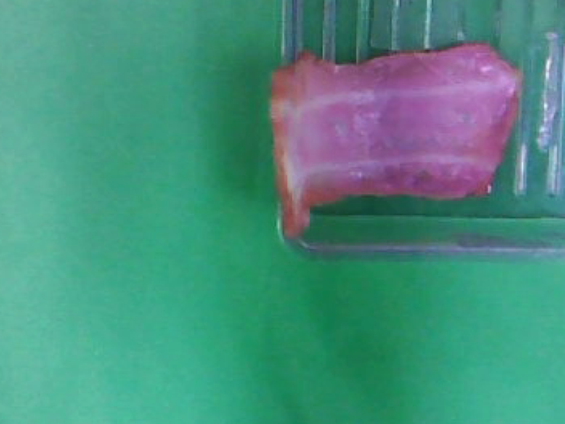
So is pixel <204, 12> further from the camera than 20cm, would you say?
yes
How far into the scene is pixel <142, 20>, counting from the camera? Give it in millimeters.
around 249mm
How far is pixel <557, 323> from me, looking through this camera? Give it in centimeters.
around 26.6cm
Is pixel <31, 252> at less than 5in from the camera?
no
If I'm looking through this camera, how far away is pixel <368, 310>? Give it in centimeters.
around 26.1cm
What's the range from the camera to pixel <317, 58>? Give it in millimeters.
around 254mm
